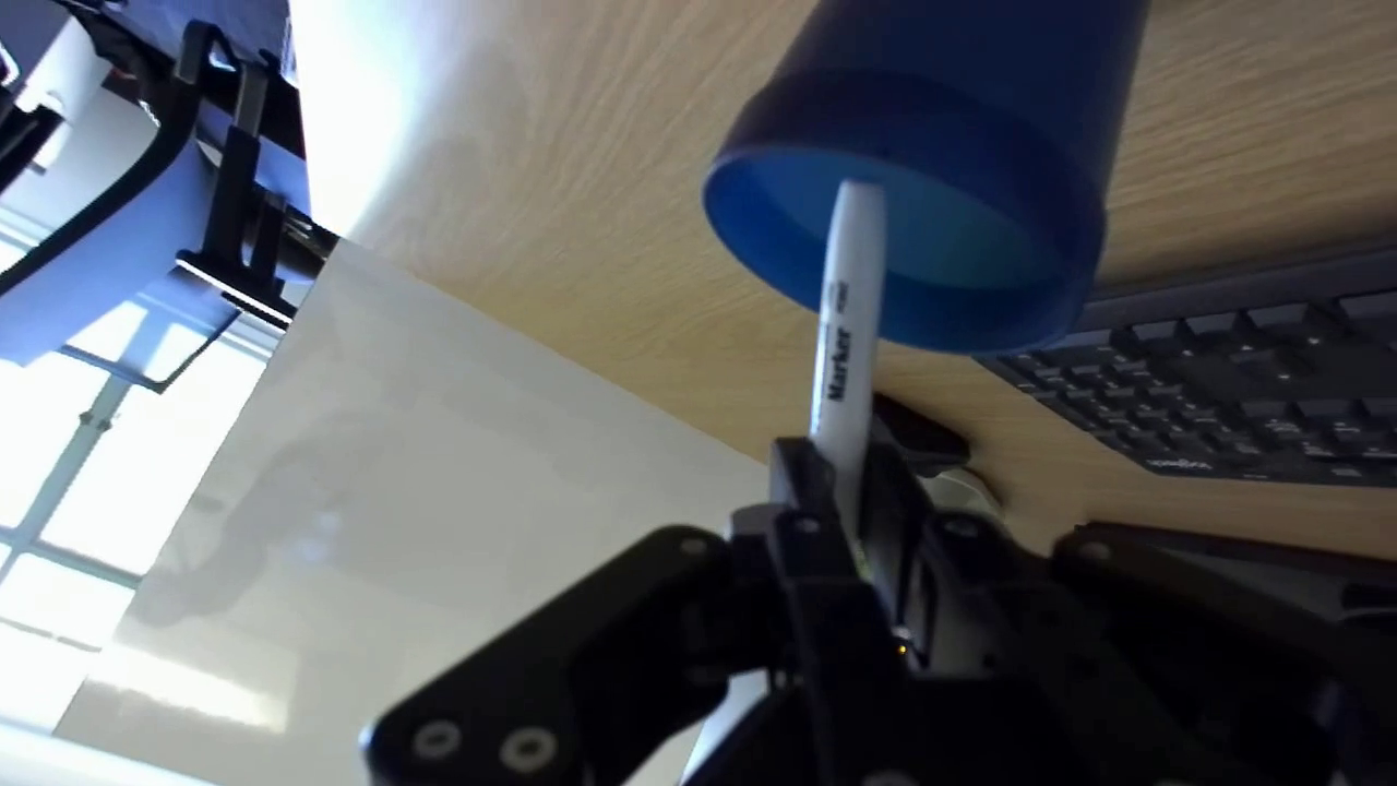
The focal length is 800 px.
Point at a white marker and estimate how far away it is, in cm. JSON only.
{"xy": [849, 318], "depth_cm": 14.8}
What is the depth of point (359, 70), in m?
0.395
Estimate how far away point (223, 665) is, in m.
0.855
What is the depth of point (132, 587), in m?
3.455
